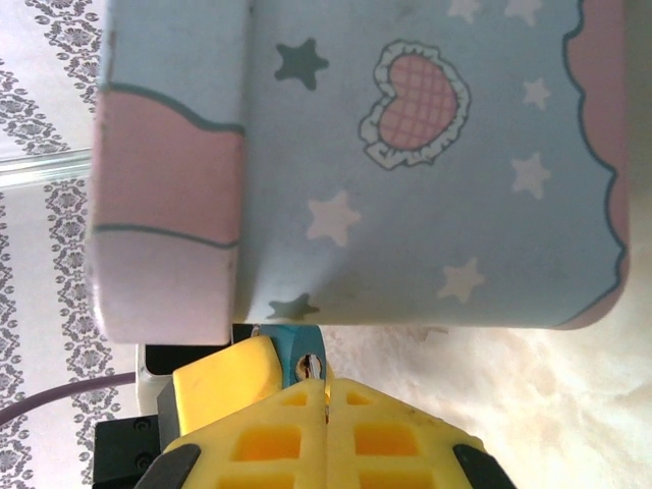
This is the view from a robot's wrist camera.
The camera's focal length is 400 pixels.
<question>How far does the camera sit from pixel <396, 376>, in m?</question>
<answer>0.254 m</answer>
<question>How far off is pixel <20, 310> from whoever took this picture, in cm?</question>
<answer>67.9 cm</answer>
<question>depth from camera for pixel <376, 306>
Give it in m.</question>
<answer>0.064 m</answer>
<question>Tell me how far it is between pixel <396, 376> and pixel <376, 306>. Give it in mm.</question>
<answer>206 mm</answer>
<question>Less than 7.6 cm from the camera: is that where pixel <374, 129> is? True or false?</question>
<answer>true</answer>
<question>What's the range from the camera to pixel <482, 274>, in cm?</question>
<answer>6.3 cm</answer>
